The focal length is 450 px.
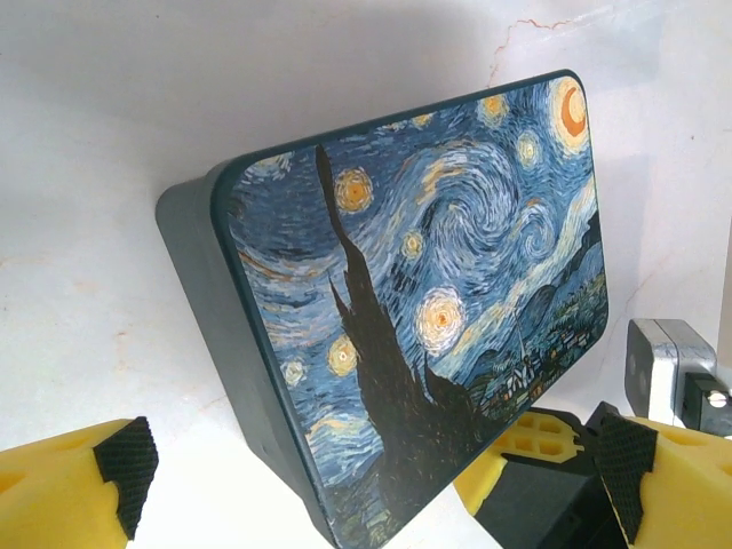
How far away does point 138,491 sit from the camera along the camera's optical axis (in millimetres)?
90

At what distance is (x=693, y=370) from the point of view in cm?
17.5

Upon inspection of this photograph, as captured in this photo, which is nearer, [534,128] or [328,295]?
[328,295]

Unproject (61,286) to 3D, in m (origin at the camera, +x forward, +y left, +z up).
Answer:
(0.148, 0.101, -0.004)

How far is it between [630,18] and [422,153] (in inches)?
13.68

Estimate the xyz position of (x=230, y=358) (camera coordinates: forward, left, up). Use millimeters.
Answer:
(149, 45, -28)

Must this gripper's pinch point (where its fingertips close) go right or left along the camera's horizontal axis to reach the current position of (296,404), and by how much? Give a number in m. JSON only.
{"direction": "left", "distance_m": 0.020}

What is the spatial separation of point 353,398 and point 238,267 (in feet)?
0.172

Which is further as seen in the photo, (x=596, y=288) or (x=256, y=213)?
(x=596, y=288)

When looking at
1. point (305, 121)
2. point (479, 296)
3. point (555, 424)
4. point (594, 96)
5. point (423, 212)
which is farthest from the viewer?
point (594, 96)

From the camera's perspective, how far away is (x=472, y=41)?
0.838ft

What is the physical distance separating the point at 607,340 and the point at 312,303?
35.2 cm

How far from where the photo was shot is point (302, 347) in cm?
11.9

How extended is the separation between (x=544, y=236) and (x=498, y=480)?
11.0 cm

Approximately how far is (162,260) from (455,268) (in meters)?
0.106

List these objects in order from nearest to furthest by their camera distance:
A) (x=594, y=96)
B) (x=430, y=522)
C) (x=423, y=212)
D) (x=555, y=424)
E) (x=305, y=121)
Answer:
(x=423, y=212) < (x=305, y=121) < (x=555, y=424) < (x=430, y=522) < (x=594, y=96)

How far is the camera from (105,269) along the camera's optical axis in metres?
0.155

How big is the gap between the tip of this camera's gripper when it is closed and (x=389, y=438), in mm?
50

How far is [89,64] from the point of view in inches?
5.80

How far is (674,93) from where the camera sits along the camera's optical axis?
427 millimetres

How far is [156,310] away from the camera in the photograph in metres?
0.166

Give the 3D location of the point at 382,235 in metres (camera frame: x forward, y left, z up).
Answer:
(0.131, -0.005, 0.011)

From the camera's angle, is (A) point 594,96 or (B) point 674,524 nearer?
(B) point 674,524

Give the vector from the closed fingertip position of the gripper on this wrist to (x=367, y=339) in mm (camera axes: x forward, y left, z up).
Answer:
(38, 1, 16)

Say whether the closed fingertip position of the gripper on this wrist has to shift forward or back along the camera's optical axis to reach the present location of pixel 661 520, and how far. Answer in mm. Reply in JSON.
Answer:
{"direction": "back", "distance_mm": 18}

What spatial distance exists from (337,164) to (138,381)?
0.368 ft

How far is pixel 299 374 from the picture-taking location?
0.119 m
